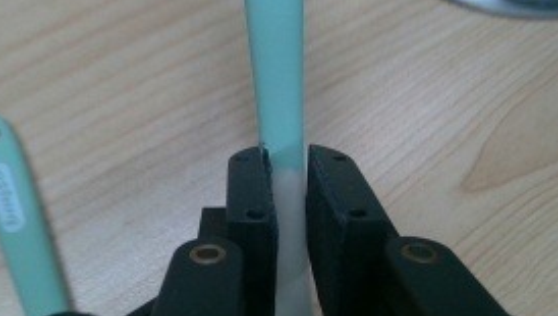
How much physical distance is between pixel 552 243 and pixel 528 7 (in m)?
0.090

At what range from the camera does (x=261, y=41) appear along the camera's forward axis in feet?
0.330

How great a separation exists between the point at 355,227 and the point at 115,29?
0.131 metres

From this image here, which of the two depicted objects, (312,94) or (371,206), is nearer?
(371,206)

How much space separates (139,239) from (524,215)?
125mm

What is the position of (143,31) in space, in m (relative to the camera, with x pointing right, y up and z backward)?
(-0.052, 0.048, -0.164)

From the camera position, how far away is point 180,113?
0.153m

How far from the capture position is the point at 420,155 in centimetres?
15.6

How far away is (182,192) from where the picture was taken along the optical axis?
144 mm

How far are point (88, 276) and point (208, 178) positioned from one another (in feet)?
0.160

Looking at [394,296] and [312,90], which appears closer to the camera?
[394,296]

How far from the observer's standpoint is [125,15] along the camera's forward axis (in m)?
0.166

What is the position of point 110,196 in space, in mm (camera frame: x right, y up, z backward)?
(-56, -13, -141)

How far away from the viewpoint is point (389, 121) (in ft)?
0.522

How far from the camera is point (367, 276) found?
77 mm

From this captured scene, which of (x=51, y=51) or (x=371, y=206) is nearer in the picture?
(x=371, y=206)

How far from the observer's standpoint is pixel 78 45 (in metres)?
0.159
